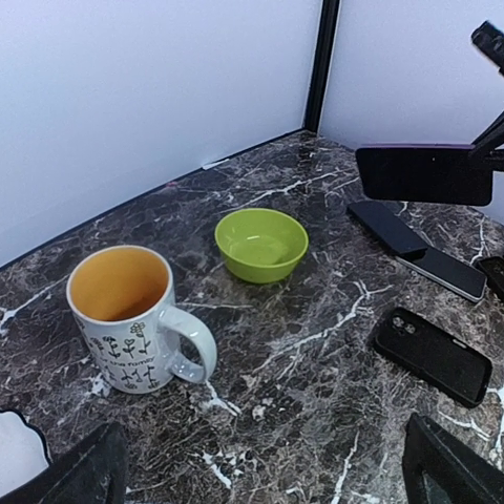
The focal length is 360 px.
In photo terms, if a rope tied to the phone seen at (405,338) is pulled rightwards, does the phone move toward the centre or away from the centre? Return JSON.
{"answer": "away from the centre"}
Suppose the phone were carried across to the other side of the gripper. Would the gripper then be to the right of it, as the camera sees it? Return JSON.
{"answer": "yes"}
